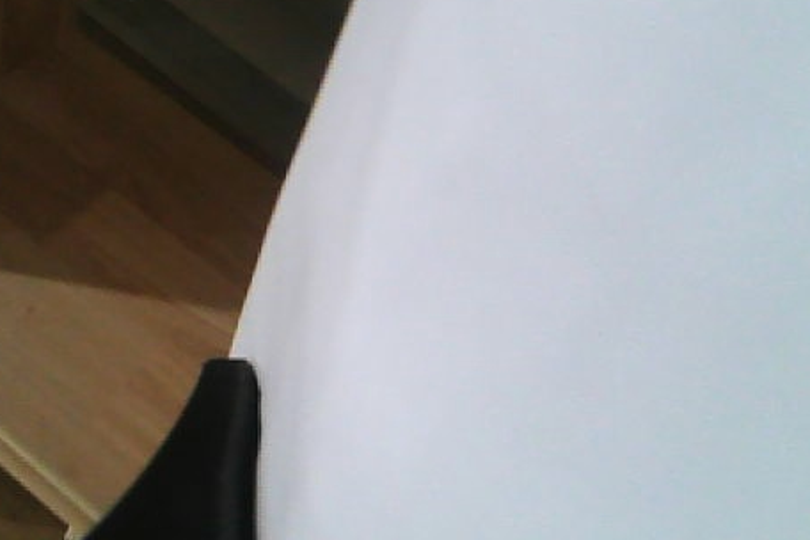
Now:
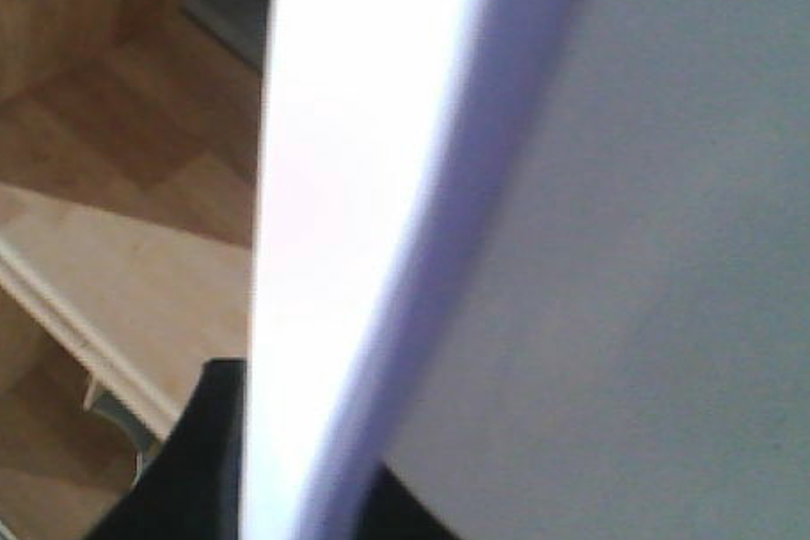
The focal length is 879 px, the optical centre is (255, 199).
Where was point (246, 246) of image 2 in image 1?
[157, 295]
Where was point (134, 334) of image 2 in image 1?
[29, 413]
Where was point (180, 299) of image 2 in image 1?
[81, 366]
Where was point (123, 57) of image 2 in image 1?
[13, 87]
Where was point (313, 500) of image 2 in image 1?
moved
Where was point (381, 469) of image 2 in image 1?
on the gripper
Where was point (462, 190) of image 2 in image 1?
moved
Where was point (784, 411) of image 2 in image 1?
out of view
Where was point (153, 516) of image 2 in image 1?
on the gripper
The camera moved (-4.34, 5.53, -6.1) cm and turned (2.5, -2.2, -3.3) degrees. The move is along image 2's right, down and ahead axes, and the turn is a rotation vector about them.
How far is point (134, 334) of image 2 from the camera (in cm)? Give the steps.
Same point in image 1: (29, 413)
Lens distortion: small
Without the rotation = (29, 413) rotated by (-2.5, 2.2, 3.3) degrees = (49, 439)
Shift in y = 439 - 334 = 105 px
Pixels from centre = 439 - 199 = 240 px
Depth = (focal length × move down - pixels from centre × move ahead) / shift = (879 × 5.53 - 240 × (-6.1)) / 105 = (4860.87 - (-1464)) / 105 = 6324.87 / 105 = 60.2 cm
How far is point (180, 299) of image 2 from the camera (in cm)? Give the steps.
Same point in image 1: (81, 366)
Lens distortion: small
Without the rotation = (81, 366) rotated by (-2.5, 2.2, 3.3) degrees = (104, 395)
Shift in y = 395 - 299 = 96 px
Pixels from centre = 395 - 199 = 196 px
Depth = (focal length × move down - pixels from centre × move ahead) / shift = (879 × 5.53 - 196 × (-6.1)) / 96 = (4860.87 - (-1195.6)) / 96 = 6056.47 / 96 = 63.1 cm
